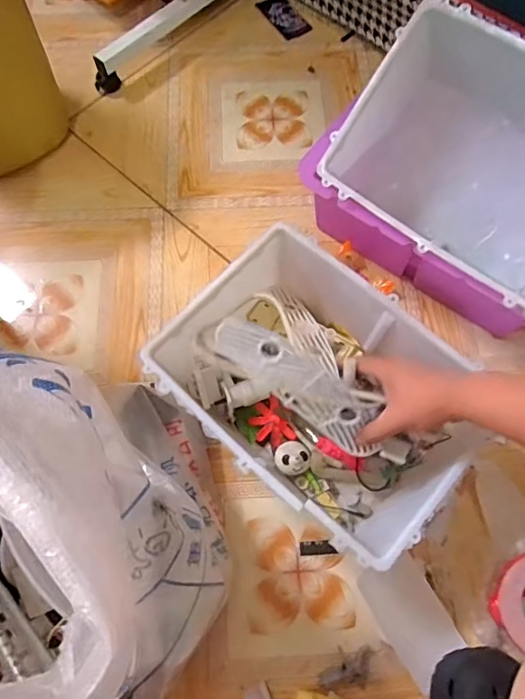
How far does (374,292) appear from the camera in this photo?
23.14 inches

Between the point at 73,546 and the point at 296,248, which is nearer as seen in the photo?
the point at 73,546

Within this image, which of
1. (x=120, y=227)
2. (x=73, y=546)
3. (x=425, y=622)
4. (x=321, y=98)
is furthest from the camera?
(x=321, y=98)

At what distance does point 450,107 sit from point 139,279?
1.616 ft

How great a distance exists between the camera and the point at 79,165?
817 mm

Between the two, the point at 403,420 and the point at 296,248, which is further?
the point at 296,248

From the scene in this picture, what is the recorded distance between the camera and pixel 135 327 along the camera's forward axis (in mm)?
729

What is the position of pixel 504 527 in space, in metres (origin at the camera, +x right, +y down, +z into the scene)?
(0.295, 0.217, 0.615)

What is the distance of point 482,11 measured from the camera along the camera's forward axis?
28.20 inches

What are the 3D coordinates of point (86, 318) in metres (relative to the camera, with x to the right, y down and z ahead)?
(-0.253, -0.045, 0.730)

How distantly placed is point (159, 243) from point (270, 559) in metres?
0.474

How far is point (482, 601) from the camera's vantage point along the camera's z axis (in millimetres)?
587

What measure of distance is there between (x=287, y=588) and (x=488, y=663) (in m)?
0.229

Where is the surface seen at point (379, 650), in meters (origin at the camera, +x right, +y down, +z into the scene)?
(0.135, 0.347, 0.583)

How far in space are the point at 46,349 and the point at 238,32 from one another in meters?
0.660

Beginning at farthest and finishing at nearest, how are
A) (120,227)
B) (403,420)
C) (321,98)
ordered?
(321,98) > (120,227) > (403,420)

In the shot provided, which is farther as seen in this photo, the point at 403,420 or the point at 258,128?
the point at 258,128

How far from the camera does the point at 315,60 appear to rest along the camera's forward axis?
0.905 metres

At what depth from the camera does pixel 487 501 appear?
0.627 meters

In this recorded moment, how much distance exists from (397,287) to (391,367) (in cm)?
25.6

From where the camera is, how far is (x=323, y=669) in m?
0.565

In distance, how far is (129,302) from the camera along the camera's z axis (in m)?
0.742

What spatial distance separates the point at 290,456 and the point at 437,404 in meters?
0.220
